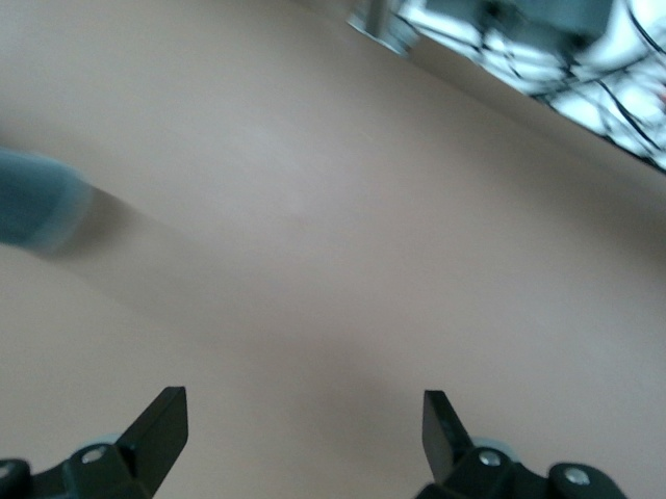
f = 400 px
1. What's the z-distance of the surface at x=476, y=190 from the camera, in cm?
54.6 cm
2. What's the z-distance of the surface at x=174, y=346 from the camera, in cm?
54.1 cm
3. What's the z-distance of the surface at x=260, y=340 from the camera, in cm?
54.1 cm
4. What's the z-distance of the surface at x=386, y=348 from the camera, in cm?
54.1 cm
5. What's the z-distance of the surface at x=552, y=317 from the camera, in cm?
54.3 cm
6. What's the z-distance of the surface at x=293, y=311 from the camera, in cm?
54.2 cm
